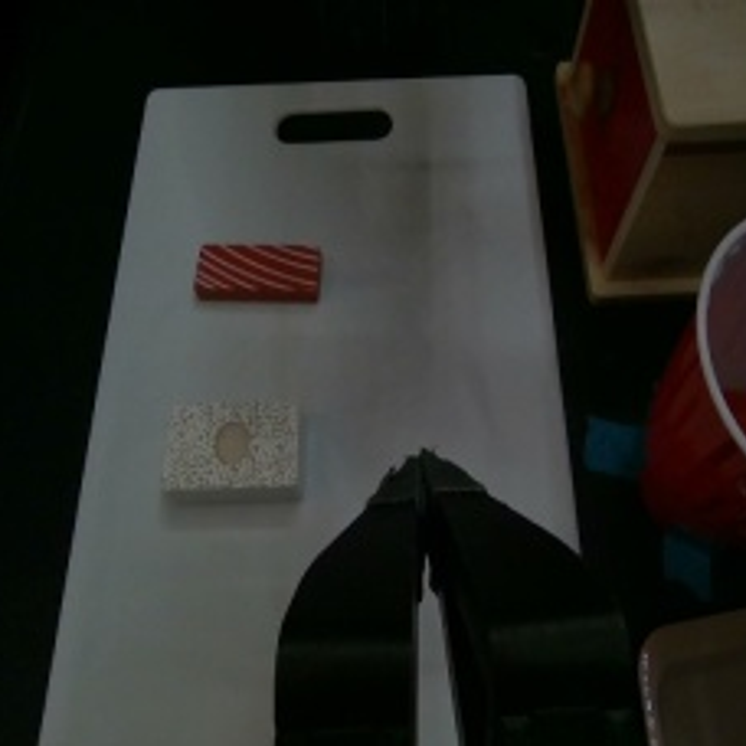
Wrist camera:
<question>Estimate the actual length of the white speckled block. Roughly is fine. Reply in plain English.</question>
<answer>In real life, the white speckled block is about 7 centimeters long.</answer>
